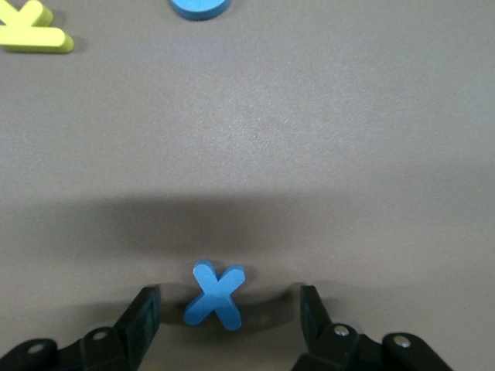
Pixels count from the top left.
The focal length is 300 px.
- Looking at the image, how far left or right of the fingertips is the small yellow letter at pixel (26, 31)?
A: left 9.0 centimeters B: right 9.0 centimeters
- A
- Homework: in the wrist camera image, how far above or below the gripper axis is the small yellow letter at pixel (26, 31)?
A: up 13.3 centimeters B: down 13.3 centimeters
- A
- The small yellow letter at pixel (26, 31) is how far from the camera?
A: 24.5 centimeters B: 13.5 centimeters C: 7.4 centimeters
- B
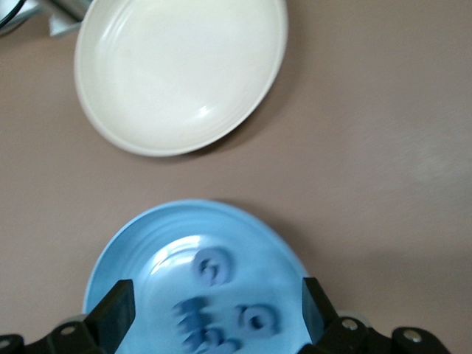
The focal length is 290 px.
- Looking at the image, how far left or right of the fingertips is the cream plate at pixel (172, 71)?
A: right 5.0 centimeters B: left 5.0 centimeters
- B
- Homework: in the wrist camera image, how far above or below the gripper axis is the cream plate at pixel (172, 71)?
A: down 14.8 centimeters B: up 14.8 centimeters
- B
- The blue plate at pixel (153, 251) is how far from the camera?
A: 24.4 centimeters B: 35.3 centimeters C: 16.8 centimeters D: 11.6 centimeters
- A
